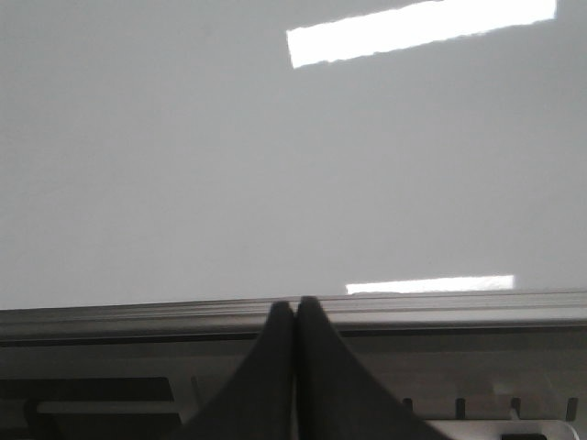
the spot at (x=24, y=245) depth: 33.5 cm
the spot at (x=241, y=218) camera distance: 30.5 cm
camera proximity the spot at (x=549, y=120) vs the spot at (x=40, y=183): the spot at (x=549, y=120)
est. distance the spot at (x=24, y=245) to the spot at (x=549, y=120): 37.0 cm
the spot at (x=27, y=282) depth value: 32.9 cm
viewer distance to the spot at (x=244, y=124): 31.7 cm
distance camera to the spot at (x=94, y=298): 31.7 cm
